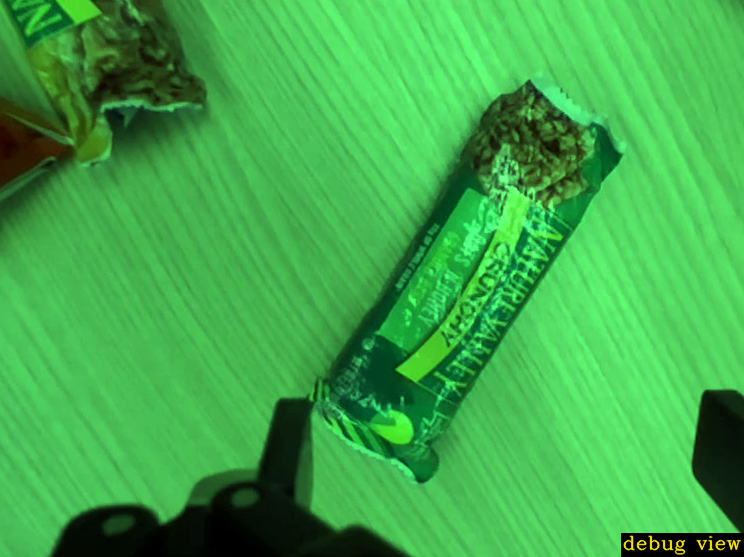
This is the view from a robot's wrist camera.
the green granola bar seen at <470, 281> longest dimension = 12.5 cm
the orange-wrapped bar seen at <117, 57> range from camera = 20.6 cm
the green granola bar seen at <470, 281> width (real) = 4.0 cm
